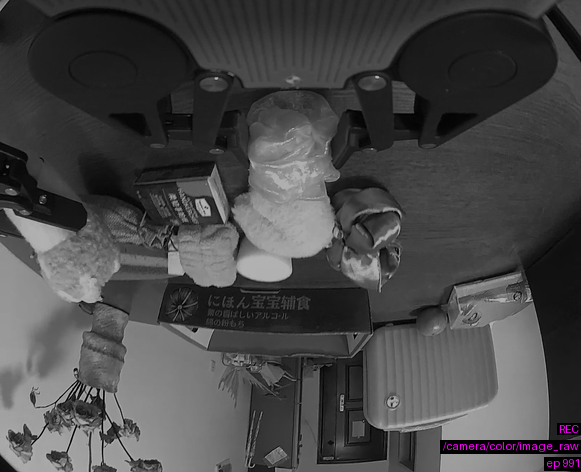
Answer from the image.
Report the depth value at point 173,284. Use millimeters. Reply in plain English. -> By my estimate, point 173,284 is 412 mm from the camera.
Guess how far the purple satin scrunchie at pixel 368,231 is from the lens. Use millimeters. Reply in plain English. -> Measured from the camera, the purple satin scrunchie at pixel 368,231 is 193 mm away.
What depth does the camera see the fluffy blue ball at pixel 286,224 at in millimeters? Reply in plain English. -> Along the camera's viewing axis, the fluffy blue ball at pixel 286,224 is 211 mm out.
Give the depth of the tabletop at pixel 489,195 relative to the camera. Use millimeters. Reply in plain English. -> By my estimate, the tabletop at pixel 489,195 is 215 mm from the camera.
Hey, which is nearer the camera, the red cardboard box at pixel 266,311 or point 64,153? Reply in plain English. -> Comparing the red cardboard box at pixel 266,311 with point 64,153, the nearer to the camera is point 64,153.
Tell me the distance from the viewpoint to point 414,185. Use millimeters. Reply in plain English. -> The camera sees point 414,185 at a depth of 216 mm.
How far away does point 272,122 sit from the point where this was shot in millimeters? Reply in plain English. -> From the viewpoint of this photo, point 272,122 is 122 mm away.
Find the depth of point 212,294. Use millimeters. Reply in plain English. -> Relative to the camera, point 212,294 sits at a depth of 396 mm.
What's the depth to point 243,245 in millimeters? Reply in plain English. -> Relative to the camera, point 243,245 sits at a depth of 274 mm.
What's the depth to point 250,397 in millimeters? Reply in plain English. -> The estimated depth of point 250,397 from the camera is 2599 mm.
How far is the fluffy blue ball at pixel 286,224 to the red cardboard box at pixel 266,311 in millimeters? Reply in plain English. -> The Euclidean distance from the fluffy blue ball at pixel 286,224 to the red cardboard box at pixel 266,311 measures 206 mm.
